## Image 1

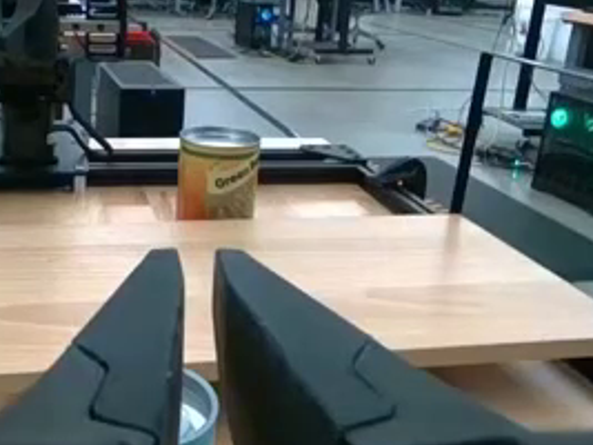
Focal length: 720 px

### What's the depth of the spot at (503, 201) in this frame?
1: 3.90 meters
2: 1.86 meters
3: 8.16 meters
1: 3.90 meters

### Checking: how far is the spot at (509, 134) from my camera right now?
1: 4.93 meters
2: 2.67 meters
1: 4.93 meters

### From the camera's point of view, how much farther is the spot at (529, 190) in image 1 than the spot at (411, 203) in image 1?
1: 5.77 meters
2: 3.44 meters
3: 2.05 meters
2: 3.44 meters

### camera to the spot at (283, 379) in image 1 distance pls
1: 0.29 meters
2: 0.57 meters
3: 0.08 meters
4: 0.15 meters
3: 0.08 meters

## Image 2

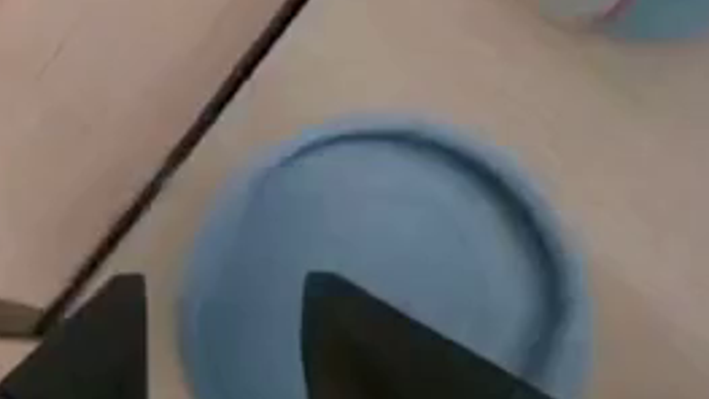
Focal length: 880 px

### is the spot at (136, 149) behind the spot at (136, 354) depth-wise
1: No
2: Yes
2: Yes

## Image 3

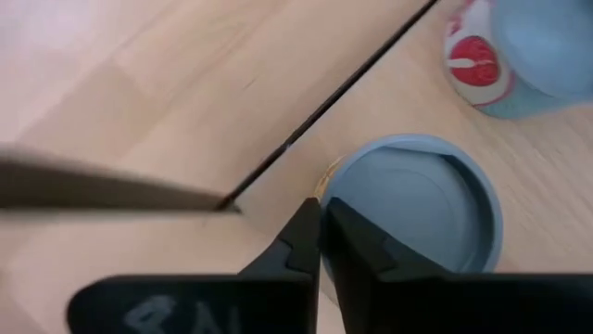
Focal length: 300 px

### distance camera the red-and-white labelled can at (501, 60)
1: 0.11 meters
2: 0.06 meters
1: 0.11 meters

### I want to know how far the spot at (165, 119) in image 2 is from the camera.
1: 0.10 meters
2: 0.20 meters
2: 0.20 meters

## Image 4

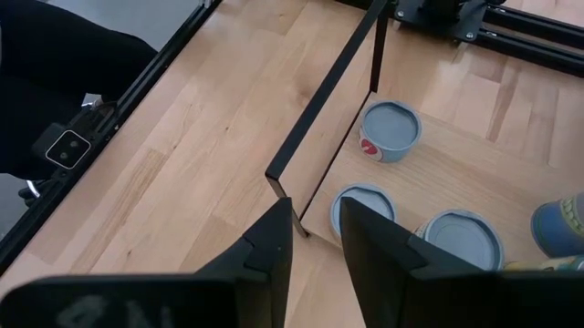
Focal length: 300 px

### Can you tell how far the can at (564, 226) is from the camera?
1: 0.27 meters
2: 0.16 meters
1: 0.27 meters

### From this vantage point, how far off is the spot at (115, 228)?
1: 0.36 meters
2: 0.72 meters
1: 0.36 meters

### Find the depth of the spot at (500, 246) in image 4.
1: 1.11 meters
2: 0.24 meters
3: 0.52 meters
2: 0.24 meters

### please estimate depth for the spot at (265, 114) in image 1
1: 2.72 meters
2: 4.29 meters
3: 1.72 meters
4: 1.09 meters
2: 4.29 meters

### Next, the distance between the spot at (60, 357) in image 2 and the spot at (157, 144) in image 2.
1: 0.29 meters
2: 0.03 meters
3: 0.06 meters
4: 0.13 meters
4: 0.13 meters

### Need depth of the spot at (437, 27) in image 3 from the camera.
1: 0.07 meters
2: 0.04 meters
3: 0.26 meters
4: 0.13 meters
4: 0.13 meters

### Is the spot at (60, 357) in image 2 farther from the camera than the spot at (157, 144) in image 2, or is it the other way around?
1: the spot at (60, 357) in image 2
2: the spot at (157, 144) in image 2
2: the spot at (157, 144) in image 2

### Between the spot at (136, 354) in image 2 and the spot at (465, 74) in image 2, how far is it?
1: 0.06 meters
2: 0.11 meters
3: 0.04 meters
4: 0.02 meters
2: 0.11 meters

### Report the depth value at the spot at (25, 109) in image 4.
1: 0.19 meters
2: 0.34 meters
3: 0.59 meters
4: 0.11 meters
3: 0.59 meters

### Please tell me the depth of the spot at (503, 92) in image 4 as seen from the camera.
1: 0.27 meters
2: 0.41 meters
2: 0.41 meters

